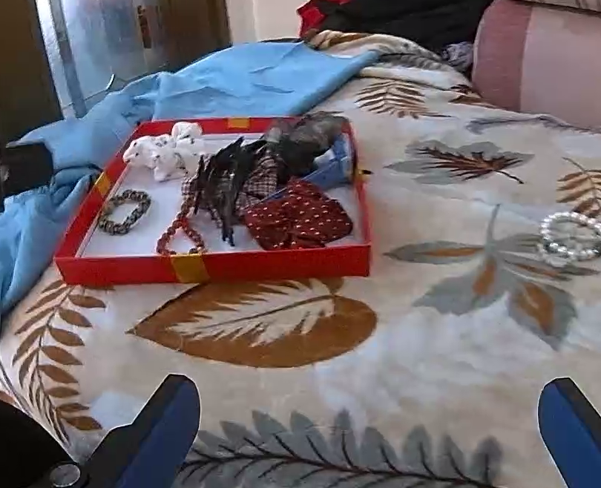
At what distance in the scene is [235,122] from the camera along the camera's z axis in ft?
1.79

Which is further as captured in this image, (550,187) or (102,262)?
(550,187)

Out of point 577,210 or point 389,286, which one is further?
point 577,210

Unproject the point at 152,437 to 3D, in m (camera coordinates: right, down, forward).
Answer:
(-0.034, 0.042, 0.091)

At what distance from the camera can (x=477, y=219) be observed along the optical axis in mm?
387

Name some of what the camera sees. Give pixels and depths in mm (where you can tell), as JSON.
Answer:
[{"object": "leaf-patterned blanket", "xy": [378, 380], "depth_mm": 258}, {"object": "red tray", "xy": [214, 267], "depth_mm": 341}, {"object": "pearl bracelet", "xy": [574, 233]}, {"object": "bed", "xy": [526, 373], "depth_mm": 248}]

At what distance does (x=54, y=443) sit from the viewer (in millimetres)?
238

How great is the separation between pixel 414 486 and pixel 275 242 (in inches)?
8.40

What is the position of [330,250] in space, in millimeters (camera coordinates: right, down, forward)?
(22, 5, 333)

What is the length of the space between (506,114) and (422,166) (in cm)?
23.4

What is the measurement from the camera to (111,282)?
1.169ft

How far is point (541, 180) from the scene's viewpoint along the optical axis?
0.43m

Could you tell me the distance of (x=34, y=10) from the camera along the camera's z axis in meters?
0.86

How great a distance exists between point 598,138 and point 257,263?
50.6 cm

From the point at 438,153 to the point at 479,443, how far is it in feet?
1.21

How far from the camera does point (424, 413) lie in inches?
9.26

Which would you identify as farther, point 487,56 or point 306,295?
point 487,56

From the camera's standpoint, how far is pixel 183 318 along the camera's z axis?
1.055 ft
